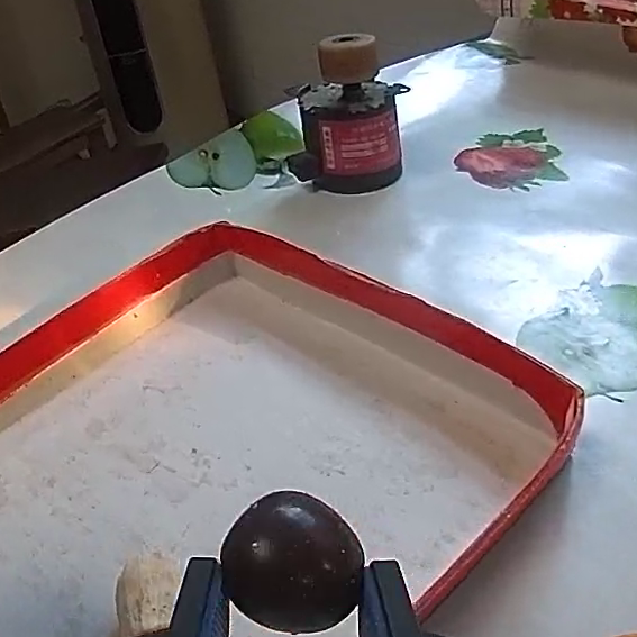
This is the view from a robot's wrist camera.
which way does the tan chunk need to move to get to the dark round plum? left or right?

right

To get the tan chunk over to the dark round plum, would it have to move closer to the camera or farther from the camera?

closer

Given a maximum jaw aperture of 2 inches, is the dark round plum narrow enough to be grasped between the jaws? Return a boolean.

True

